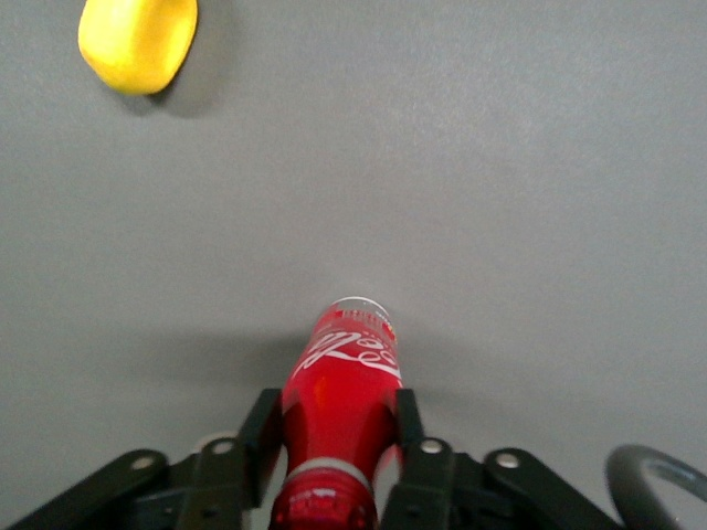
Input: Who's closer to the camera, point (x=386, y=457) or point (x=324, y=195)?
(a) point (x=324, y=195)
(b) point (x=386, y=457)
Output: b
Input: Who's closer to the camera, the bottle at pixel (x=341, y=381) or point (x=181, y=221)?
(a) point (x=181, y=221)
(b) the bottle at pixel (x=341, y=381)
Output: b
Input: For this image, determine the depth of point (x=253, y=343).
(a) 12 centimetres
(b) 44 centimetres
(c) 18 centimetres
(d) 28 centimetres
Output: d
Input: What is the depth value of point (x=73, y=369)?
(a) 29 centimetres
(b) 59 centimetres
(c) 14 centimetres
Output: a
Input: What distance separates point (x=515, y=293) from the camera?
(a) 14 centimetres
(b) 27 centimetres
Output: b
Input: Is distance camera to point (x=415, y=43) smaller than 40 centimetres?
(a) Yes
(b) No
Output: a
